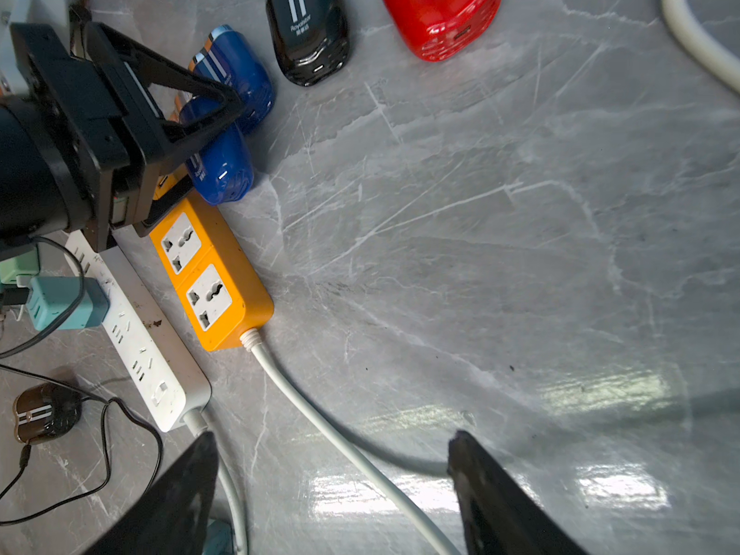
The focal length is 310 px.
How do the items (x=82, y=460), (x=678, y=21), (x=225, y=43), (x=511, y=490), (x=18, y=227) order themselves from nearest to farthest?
1. (x=511, y=490)
2. (x=18, y=227)
3. (x=678, y=21)
4. (x=225, y=43)
5. (x=82, y=460)

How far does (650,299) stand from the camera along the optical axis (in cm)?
16.1

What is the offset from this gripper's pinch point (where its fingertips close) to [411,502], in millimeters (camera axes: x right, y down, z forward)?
(32, 63, 75)

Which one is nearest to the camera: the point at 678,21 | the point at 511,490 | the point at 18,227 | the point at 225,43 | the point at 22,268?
the point at 511,490

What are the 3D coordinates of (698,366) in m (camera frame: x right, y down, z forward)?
(0.142, 0.036, 0.155)

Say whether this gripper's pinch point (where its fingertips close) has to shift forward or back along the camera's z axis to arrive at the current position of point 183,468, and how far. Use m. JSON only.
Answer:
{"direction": "back", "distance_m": 0.023}

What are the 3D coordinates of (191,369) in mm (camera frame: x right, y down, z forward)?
(-148, 70, 242)

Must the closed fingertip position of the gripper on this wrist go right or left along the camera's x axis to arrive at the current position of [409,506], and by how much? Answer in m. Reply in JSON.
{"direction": "right", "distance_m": 0.030}

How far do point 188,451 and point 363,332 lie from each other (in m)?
0.134

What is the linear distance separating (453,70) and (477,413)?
18.9 cm

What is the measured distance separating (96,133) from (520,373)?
0.229 m

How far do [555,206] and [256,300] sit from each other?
187mm

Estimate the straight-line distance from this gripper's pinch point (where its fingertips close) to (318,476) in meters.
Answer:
0.140

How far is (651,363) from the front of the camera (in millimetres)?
160

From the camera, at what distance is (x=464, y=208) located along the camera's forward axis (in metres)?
0.189

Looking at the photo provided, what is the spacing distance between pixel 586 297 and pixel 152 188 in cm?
22.6

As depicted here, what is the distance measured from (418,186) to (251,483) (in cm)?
23.3

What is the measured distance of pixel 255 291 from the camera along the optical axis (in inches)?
8.57

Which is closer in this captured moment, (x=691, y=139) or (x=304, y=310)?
(x=691, y=139)

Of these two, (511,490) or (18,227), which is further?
(18,227)

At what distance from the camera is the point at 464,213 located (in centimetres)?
18.9

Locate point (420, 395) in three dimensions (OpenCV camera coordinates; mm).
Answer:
(29, 65, 192)

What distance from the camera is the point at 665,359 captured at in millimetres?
158

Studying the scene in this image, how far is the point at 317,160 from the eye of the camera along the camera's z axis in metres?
0.223

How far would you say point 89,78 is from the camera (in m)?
0.122

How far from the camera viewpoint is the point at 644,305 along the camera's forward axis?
16.2 cm

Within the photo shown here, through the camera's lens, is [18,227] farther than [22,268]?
No
